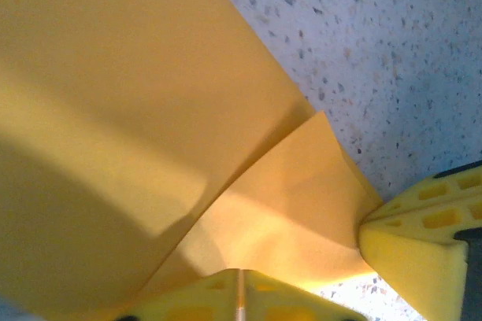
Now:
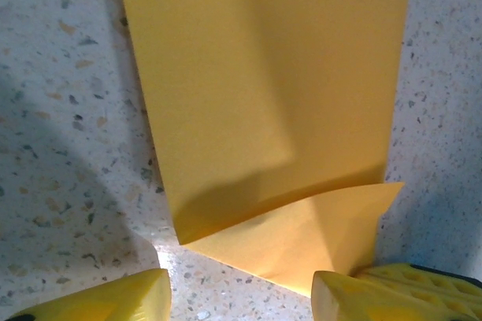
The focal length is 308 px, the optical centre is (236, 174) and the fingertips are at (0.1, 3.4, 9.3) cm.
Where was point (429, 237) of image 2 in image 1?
[444, 125]
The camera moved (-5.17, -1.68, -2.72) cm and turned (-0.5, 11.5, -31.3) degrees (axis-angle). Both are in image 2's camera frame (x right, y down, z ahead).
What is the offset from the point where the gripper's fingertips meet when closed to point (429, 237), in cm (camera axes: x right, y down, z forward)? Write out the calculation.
In image 1: (444, 125)
Lens distortion: small
Without the rotation = (444, 125) rotated by (0.5, -11.5, 31.3) degrees = (363, 215)
Shift in x = 363 − 429 = -66 px
Pixels from centre = 363 − 236 = 127 px
Depth = (focal length × move right − pixels from centre × move ahead) / shift = (308 × (-5.17) − 127 × (-2.72)) / (-66) = (-1592.36 − (-345.44)) / (-66) = -1246.92 / (-66) = 18.9 cm
Right of the camera ≈ 12.1 cm
Down from the camera ≈ 3.9 cm
Offset = (right, down, depth) − fingertips = (12.1, 3.9, 18.9) − (0.1, 3.4, 9.3) = (12.0, 0.5, 9.6) cm
Between the fingers? no
